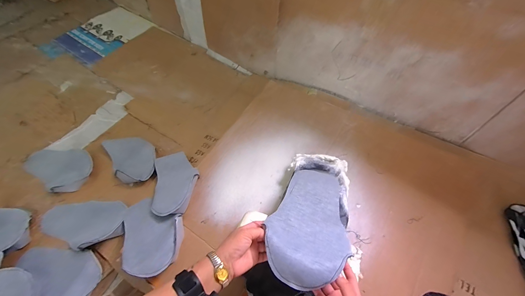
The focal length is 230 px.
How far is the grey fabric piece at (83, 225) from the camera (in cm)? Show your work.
Endpoints: (40, 224), (125, 214)
Physical size: about 26.3 cm
Size in pixels = sqrt((125 - 40)^2 + (224 - 214)^2) = 86 px
Distance = focal length * physical size / size in pixels = 230 * 26.3 / 86 = 70.3 cm
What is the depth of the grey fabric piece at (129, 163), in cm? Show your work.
Endpoints: (103, 147), (155, 147)
Physical size: about 18.2 cm
Size in pixels = 155 - 103 = 52 px
Distance = focal length * physical size / size in pixels = 230 * 18.2 / 52 = 80.5 cm
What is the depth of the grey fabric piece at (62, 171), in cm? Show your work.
Endpoints: (23, 168), (93, 168)
Physical size: about 24.7 cm
Size in pixels = 93 - 23 = 70 px
Distance = focal length * physical size / size in pixels = 230 * 24.7 / 70 = 81.2 cm
